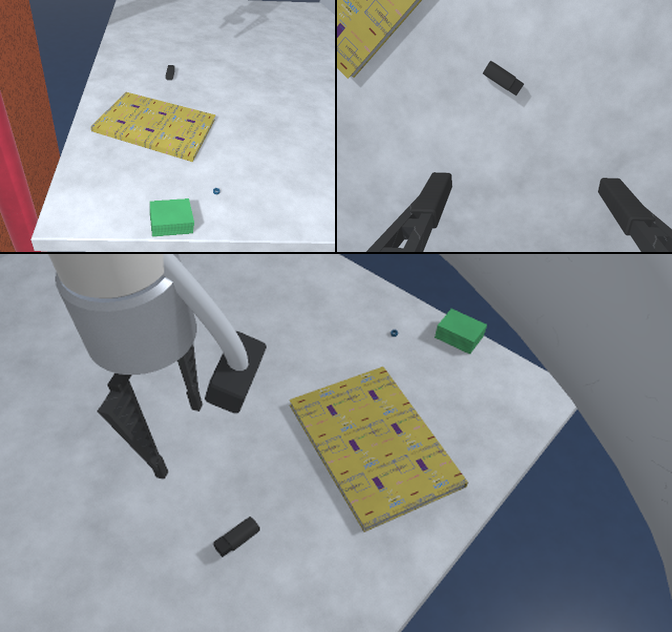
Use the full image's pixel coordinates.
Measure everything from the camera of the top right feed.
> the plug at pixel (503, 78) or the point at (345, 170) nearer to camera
The plug at pixel (503, 78).
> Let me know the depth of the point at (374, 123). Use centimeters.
Roughly 29.8 cm.
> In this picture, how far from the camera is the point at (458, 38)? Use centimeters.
Roughly 26.1 cm.
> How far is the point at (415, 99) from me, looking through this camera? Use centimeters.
Roughly 28.6 cm.
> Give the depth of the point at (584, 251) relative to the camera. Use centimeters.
Roughly 35.4 cm.
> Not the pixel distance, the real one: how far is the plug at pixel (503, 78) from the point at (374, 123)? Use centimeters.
Roughly 19.5 cm.
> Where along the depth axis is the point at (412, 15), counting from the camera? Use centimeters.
Roughly 25.4 cm.
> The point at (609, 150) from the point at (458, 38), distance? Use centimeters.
Roughly 25.0 cm.
